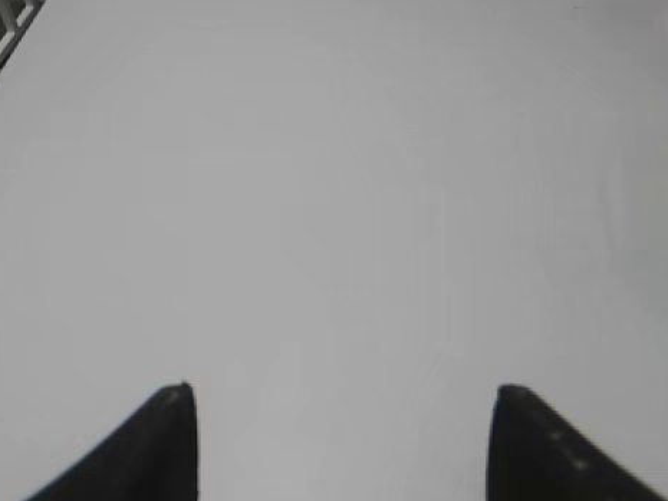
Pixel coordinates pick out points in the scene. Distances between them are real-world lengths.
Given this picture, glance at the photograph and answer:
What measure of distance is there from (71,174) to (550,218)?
299 millimetres

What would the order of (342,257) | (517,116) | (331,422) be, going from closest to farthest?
(331,422) < (342,257) < (517,116)

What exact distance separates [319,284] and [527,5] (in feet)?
1.167

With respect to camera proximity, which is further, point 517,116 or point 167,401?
point 517,116

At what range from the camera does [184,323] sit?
14.68 inches

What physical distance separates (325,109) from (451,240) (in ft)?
0.476

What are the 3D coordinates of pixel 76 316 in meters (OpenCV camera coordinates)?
(-0.136, 0.035, 0.373)

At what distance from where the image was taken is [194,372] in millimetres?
355

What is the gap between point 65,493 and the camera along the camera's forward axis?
0.273 feet

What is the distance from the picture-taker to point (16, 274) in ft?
1.275

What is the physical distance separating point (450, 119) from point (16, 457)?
1.119 feet

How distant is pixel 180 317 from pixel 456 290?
0.152 m

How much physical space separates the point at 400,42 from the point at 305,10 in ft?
0.279

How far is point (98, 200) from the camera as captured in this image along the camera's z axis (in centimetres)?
42.9

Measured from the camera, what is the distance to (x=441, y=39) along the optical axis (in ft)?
1.853

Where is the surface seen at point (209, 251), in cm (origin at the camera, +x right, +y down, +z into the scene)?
(-7.2, 0.1, 40.6)

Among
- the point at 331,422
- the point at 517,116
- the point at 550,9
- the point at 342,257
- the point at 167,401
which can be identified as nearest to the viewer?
the point at 167,401

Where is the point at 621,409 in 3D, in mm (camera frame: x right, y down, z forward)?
(142, 79, 352)

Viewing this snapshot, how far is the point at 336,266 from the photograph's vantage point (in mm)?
403

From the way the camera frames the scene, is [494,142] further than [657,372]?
Yes

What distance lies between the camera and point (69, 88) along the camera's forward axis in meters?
0.498

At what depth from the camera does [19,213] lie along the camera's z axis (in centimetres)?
41.8
